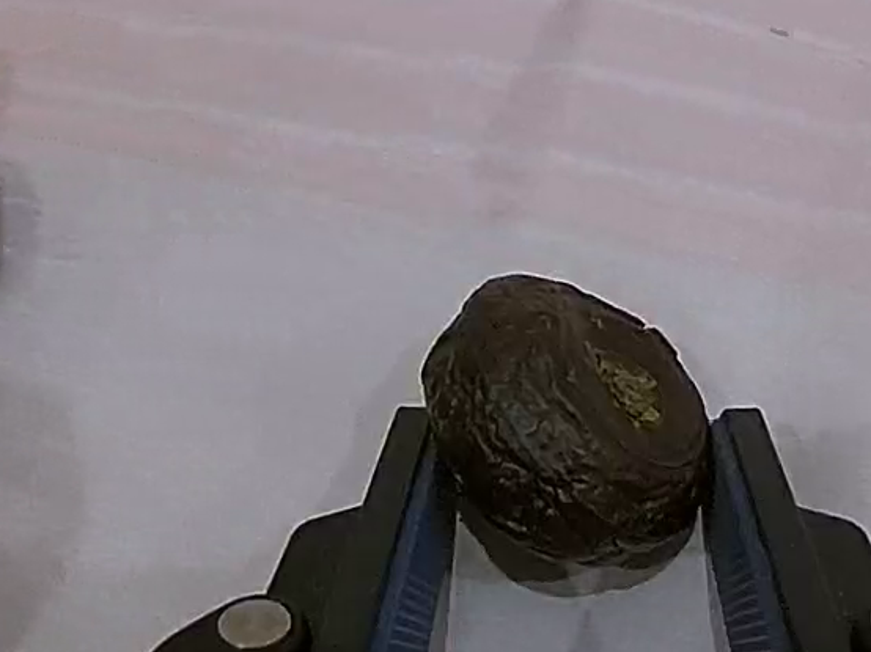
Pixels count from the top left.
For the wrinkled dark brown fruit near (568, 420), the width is 4 cm.
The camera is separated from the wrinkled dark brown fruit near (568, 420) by 11 cm.
